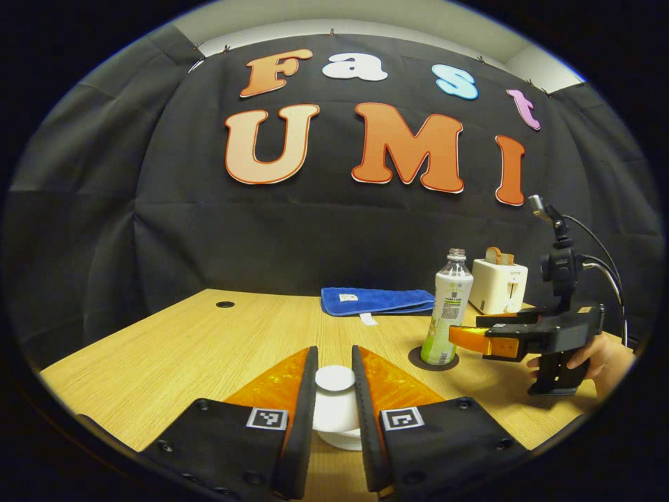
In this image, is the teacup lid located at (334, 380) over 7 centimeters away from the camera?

Yes

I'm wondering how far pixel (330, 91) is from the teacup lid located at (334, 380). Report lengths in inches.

Looks like 32.5 inches.

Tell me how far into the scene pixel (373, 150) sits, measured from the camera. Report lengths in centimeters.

I'd estimate 60.1 centimeters.

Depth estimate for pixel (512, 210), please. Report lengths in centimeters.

It's 54.4 centimeters away.

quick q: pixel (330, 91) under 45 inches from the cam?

Yes

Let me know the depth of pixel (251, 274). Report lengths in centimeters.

That's 68.2 centimeters.

